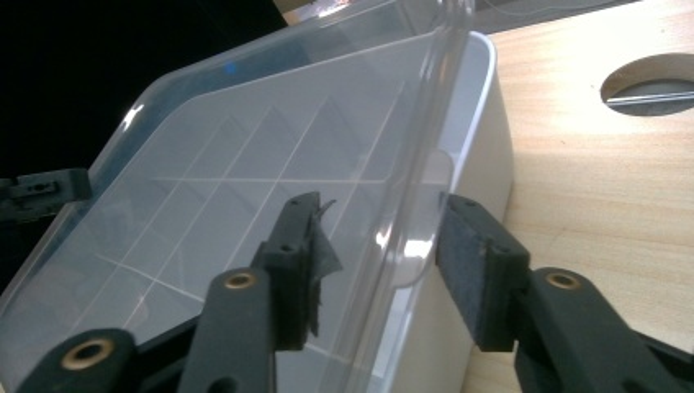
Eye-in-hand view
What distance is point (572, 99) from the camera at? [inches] About 8.5 inches.
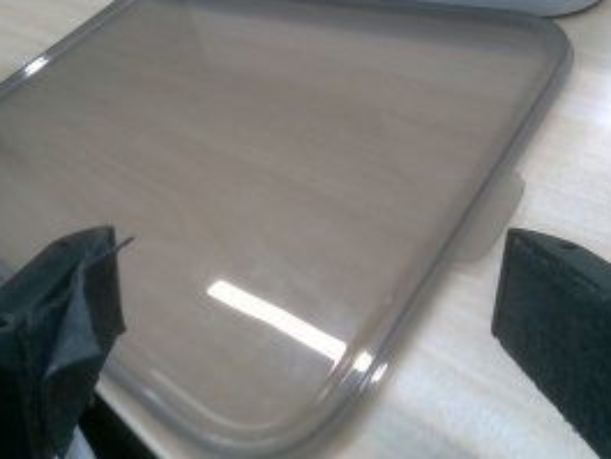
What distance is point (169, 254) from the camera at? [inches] About 7.8 inches.
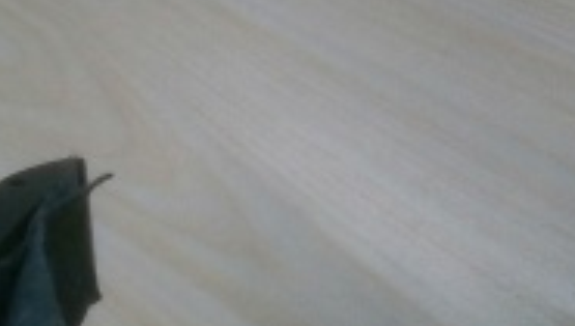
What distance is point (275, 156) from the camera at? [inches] About 6.2 inches.
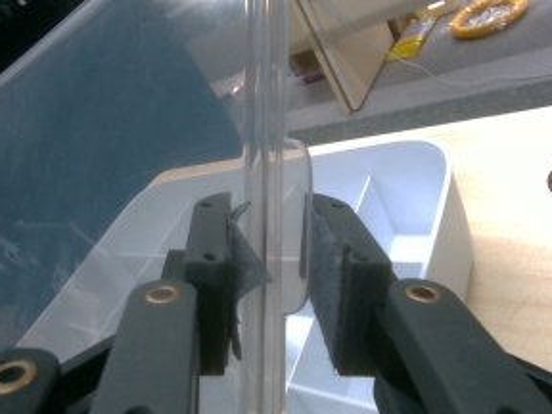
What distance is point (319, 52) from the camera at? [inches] About 56.5 inches.
